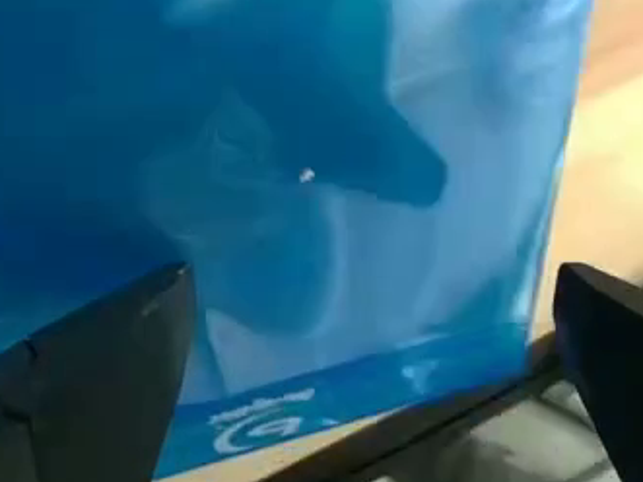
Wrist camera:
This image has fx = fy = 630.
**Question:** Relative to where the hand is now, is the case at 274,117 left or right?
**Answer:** left

